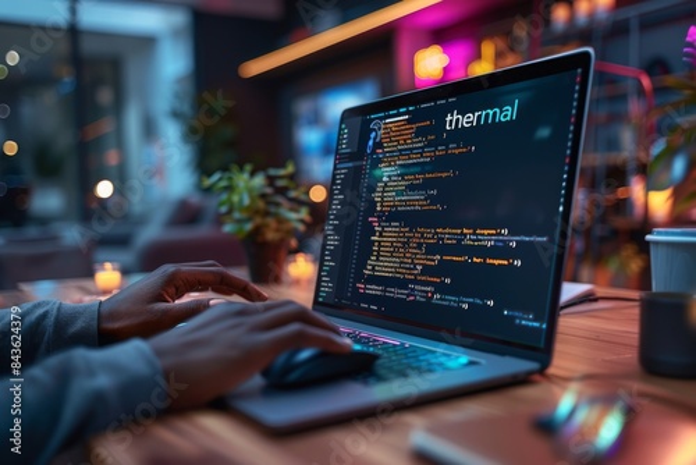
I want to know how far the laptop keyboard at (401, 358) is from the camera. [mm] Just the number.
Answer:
756
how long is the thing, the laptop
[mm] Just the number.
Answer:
375
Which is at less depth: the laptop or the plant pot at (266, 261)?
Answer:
laptop
